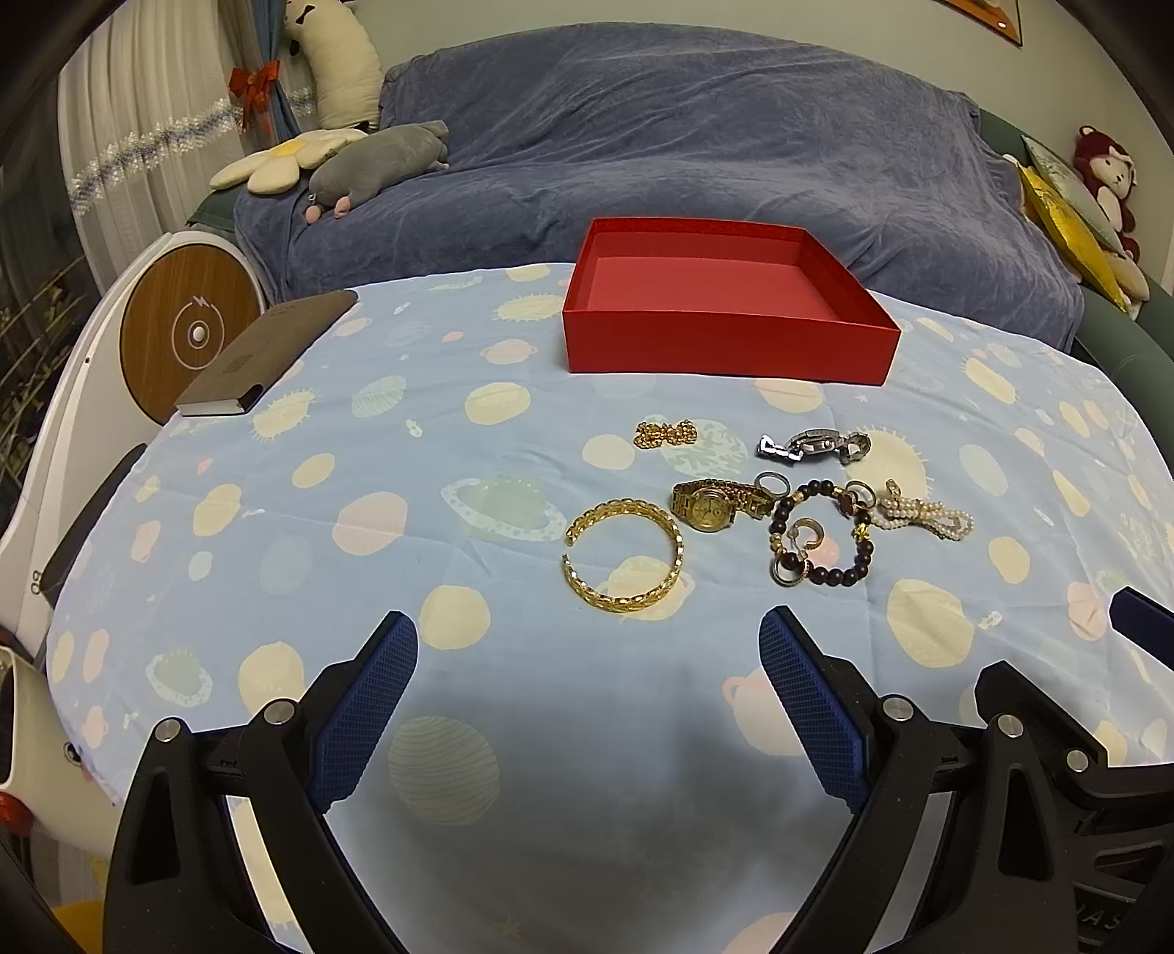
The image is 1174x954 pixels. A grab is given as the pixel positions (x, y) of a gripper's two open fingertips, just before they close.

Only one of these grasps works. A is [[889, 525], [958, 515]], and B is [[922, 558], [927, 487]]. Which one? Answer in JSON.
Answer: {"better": "B", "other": "slips"}

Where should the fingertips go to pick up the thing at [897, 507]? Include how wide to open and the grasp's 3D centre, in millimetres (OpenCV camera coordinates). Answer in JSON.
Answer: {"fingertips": [[927, 499], [927, 542]], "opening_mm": 33, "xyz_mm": [189, 15, 204]}

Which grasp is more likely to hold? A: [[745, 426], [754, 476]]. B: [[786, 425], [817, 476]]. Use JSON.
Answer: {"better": "B", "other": "slips"}

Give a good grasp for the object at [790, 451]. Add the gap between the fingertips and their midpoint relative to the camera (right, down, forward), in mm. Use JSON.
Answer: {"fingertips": [[804, 424], [831, 472]], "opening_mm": 41, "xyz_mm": [136, -28, 247]}

